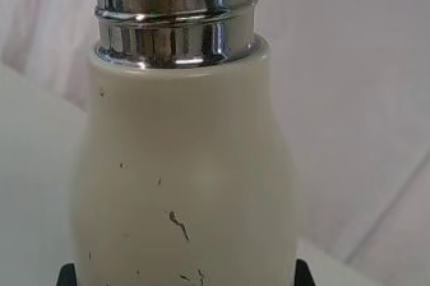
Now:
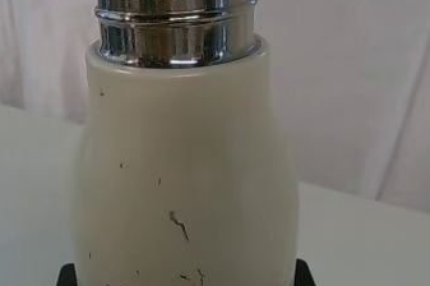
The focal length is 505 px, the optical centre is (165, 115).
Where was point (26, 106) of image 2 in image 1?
[28, 72]
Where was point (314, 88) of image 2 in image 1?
[320, 144]
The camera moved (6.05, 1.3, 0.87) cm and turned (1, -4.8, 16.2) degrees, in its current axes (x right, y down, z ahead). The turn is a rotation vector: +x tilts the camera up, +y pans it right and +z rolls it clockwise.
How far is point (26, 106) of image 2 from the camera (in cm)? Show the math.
In image 1: (28, 72)
Lens distortion: small
Without the rotation = (28, 72) rotated by (-1, 4.8, -16.2) degrees = (67, 115)
Parallax in x = 67 - 26 = 41 px
Pixels from centre = 67 - 165 = -98 px
Depth = (focal length × move right - pixels from centre × move ahead) / parallax = (505 × 6.05 - (-98) × 0.87) / 41 = (3055.25 - (-85.26)) / 41 = 3140.51 / 41 = 76.6 cm
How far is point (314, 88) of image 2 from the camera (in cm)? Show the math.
In image 1: (320, 144)
Lens distortion: small
Without the rotation = (320, 144) rotated by (-1, 4.8, -16.2) degrees = (370, 102)
Parallax in x = 370 - 314 = 56 px
Pixels from centre = 370 - 165 = 205 px
Depth = (focal length × move right - pixels from centre × move ahead) / parallax = (505 × 6.05 - 205 × 0.87) / 56 = (3055.25 - 178.35) / 56 = 2876.9 / 56 = 51.4 cm
